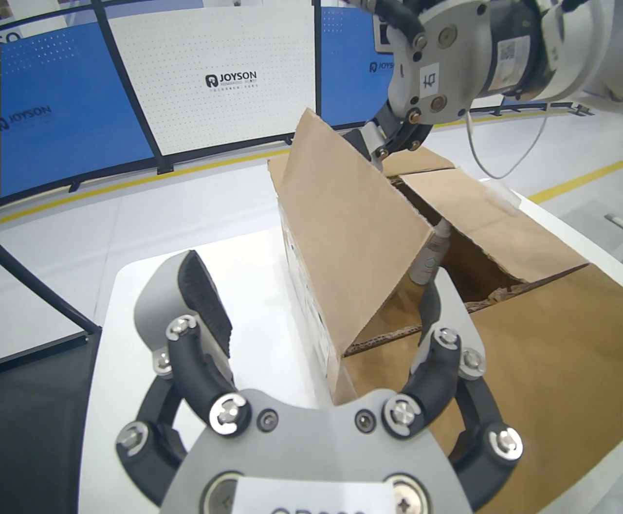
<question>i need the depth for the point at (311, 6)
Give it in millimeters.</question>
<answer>1659 millimeters.</answer>
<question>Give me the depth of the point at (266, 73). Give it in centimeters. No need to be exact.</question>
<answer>187 centimeters.</answer>
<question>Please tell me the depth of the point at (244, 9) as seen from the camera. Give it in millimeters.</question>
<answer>1540 millimeters.</answer>
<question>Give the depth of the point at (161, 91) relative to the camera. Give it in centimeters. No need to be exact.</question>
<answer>168 centimeters.</answer>
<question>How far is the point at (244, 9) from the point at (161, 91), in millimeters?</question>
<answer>846 millimeters.</answer>
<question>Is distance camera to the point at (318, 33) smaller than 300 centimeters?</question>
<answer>Yes.</answer>
